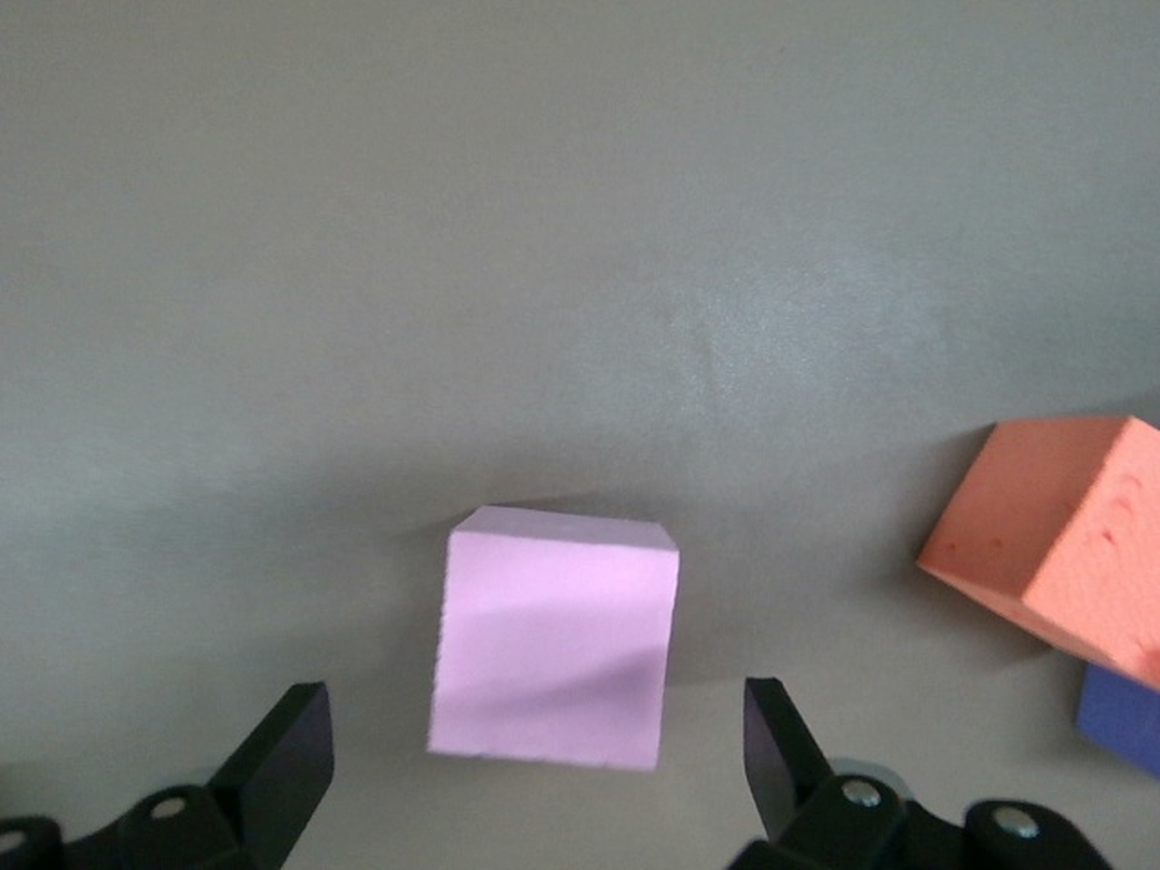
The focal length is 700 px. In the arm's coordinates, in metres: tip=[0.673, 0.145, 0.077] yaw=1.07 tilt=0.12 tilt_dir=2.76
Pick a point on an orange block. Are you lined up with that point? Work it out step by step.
Orange block: at (1044, 535)
Where the gripper would land: (544, 663)
Error right in the image ≈ 0.142 m
Error up in the image ≈ 0.030 m
Image right, in the arm's axes = (cos(yaw), sin(yaw)) = (cos(1.07), sin(1.07)) = (0.480, 0.877)
Image up, in the arm's axes = (-sin(yaw), cos(yaw)) = (-0.877, 0.480)
Move = error right × image right + error up × image up = 0.142 × (0.480, 0.877) + 0.030 × (-0.877, 0.480) = (0.042, 0.139) m
Target = tip + move = (0.673, 0.145) + (0.042, 0.139) = (0.715, 0.284) m
Length of the move = √(0.042² + 0.139²) = 0.145 m
Lined up (within 0.02 m)? 0.145 ≥ 0.02, so no
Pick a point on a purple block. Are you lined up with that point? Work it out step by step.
Purple block: at (1117, 716)
Where the gripper would land: (544, 663)
Error right in the image ≈ 0.186 m
Error up in the image ≈ -0.036 m
Image right, in the arm's axes = (cos(yaw), sin(yaw)) = (cos(1.07), sin(1.07)) = (0.480, 0.877)
Image up, in the arm's axes = (-sin(yaw), cos(yaw)) = (-0.877, 0.480)
Move = error right × image right + error up × image up = 0.186 × (0.480, 0.877) + (-0.036) × (-0.877, 0.480) = (0.121, 0.146) m
Target = tip + move = (0.673, 0.145) + (0.121, 0.146) = (0.794, 0.291) m
Length of the move = √(0.121² + 0.146²) = 0.190 m
Lined up (within 0.02 m)? 0.190 ≥ 0.02, so no
